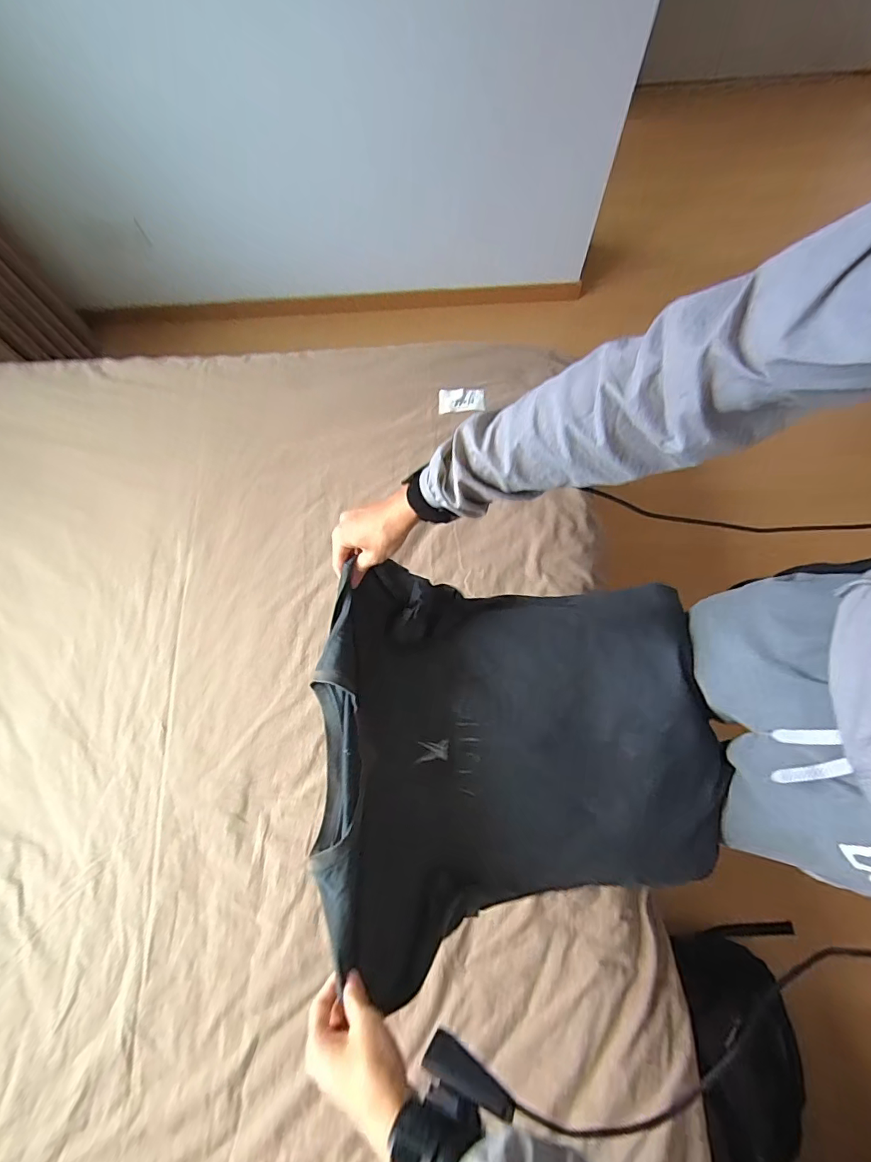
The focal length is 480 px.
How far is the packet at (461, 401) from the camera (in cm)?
98.1
